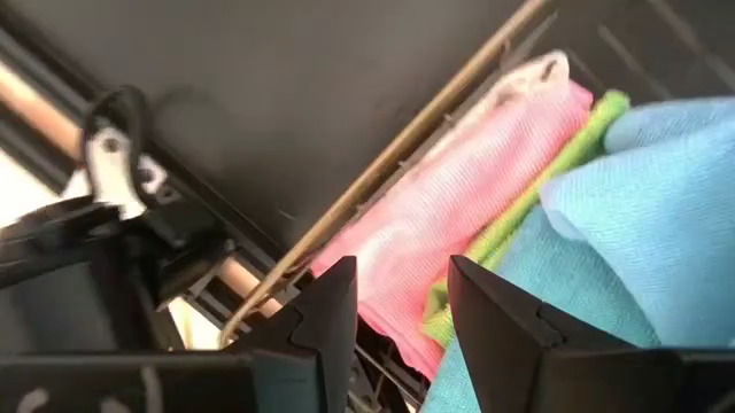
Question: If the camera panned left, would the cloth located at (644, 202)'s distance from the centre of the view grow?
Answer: yes

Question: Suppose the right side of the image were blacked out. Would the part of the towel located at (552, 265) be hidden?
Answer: yes

